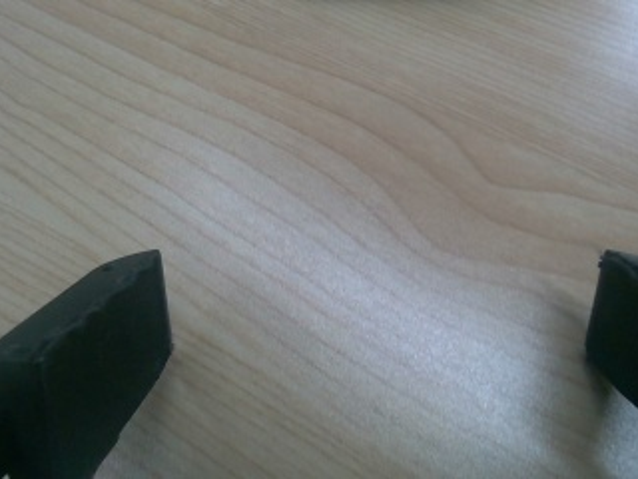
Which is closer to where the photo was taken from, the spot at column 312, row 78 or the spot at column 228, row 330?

the spot at column 228, row 330

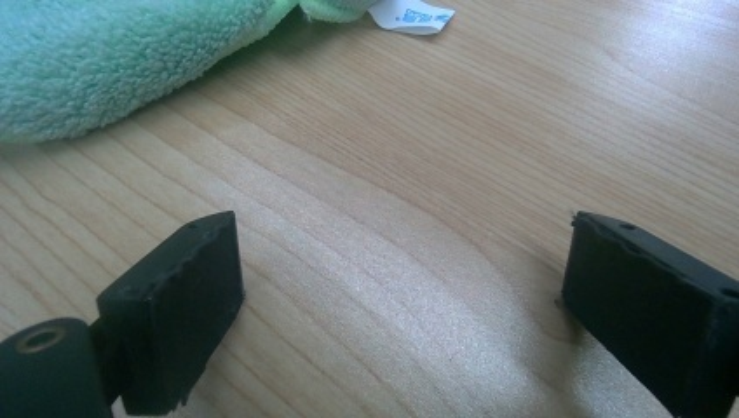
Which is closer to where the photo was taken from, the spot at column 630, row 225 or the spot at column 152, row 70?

the spot at column 630, row 225

